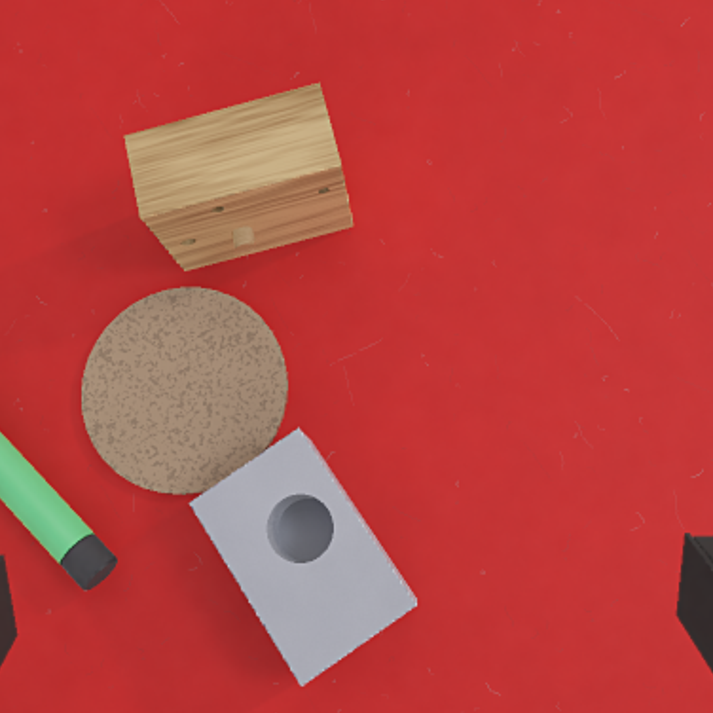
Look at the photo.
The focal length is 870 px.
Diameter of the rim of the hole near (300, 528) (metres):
0.024
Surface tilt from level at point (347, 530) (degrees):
0
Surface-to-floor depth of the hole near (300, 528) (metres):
0.025
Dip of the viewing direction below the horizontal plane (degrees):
77
